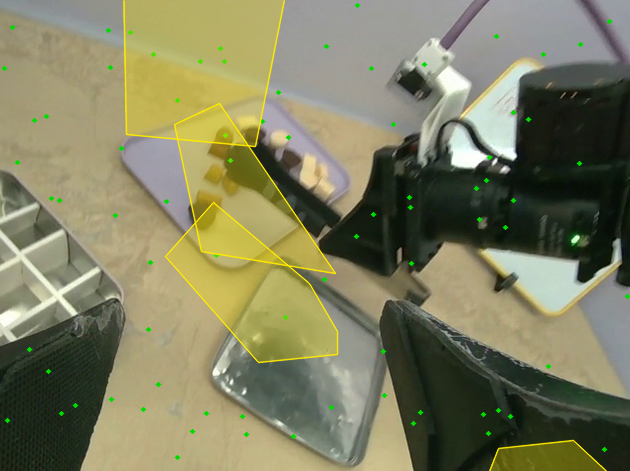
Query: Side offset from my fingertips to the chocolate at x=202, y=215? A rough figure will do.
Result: left: 9 cm
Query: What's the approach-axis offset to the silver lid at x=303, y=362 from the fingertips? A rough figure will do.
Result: approximately 14 cm
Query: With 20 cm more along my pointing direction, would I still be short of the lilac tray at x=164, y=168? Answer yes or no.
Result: yes
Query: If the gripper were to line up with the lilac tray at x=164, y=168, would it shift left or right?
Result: left
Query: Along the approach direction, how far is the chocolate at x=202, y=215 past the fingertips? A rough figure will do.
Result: approximately 28 cm
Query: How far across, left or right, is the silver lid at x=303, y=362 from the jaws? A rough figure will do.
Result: right: 3 cm
